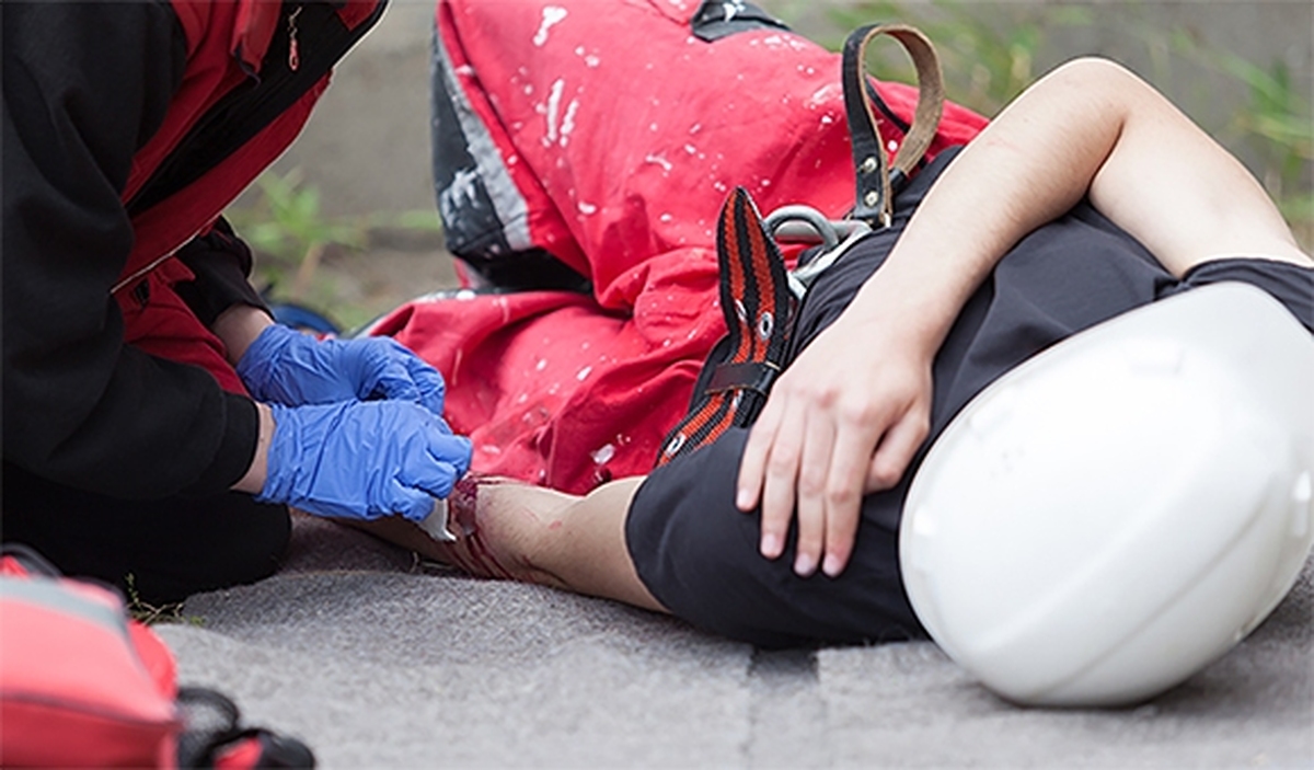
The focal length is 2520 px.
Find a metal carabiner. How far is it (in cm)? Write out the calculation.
Pixel: (814, 232)
Opposite edges: (767, 230), (852, 245)
Apparent size = √((852 − 767)² + (245 − 230)²) = 86 px
Actual size ≈ 7.4 cm
Distance = focal length × actual size ÷ apparent size = 2520 × 7.4 ÷ 86 = 216.8 cm
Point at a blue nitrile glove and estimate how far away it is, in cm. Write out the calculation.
Pixel: (361, 459)
Opposite edges: (269, 459), (469, 459)
Apparent size = 469 − 269 = 200 px
Actual size ≈ 16.1 cm
Distance = focal length × actual size ÷ apparent size = 2520 × 16.1 ÷ 200 = 202.9 cm
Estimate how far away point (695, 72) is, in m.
2.36
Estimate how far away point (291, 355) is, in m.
2.28
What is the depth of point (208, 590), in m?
2.12
